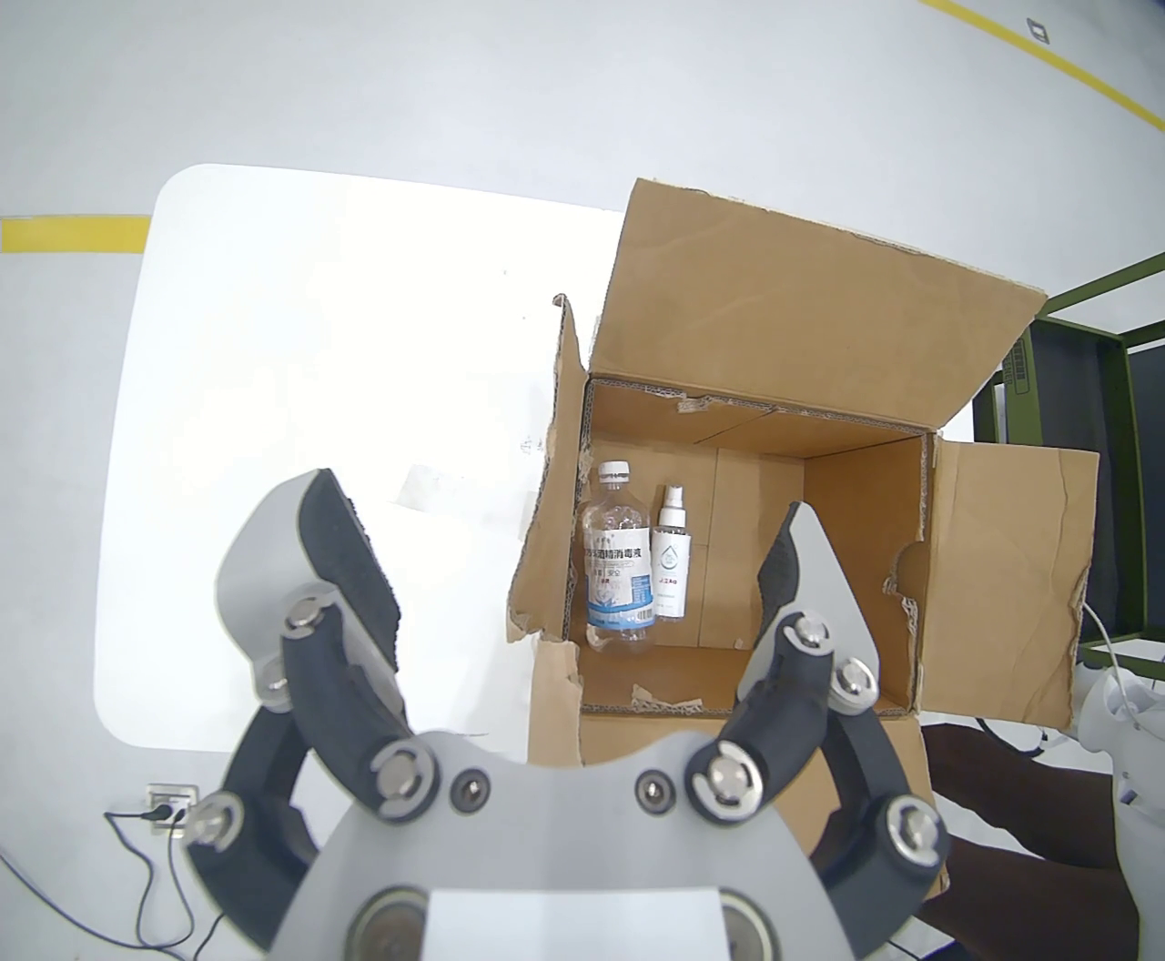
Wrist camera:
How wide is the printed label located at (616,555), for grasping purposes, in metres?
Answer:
Roughly 0.058 m.
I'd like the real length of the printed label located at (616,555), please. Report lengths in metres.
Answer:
It's 0.090 m long.
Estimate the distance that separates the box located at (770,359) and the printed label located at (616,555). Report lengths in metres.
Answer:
Straight line: 0.204 m.
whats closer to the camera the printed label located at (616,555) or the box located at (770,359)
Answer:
That's the box.
